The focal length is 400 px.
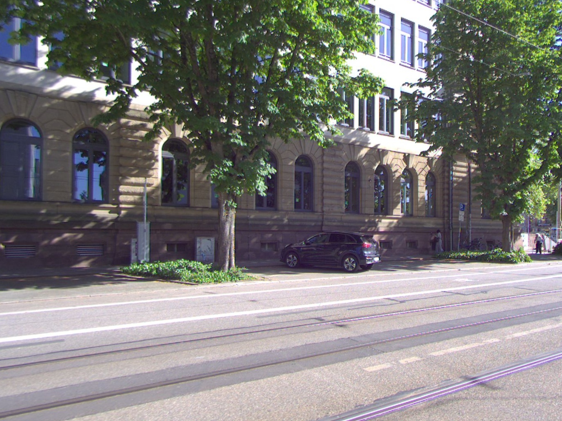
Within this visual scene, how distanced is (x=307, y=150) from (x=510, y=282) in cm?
1264

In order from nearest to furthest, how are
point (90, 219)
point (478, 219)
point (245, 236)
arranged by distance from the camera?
point (90, 219) < point (245, 236) < point (478, 219)

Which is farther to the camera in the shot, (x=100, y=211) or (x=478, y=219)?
(x=478, y=219)

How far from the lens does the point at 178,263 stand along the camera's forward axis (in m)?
13.4

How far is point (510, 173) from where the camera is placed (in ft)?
67.6

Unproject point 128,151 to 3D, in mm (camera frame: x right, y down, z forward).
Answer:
(-6210, -2312, 17211)

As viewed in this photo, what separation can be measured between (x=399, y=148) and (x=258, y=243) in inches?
438

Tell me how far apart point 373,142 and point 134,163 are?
13.5 meters

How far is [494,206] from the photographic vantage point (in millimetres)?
20000

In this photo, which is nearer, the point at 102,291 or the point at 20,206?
the point at 102,291

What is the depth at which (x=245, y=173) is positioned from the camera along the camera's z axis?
13.2 meters

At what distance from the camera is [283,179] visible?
20.8m

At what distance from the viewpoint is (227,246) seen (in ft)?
43.2

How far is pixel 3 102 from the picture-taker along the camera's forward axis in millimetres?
15473

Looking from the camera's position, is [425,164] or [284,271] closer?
[284,271]

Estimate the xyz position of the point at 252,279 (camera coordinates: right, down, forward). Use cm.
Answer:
(-85, 207, 1249)

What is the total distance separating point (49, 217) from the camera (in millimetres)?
15820

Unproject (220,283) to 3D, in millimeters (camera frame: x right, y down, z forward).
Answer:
(-1742, 2046, 11877)

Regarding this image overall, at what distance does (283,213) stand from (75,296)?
12003mm

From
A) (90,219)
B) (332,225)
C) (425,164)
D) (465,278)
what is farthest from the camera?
(425,164)

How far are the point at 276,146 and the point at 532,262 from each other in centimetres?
1415

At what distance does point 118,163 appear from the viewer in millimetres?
17030

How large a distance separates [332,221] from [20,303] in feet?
51.0
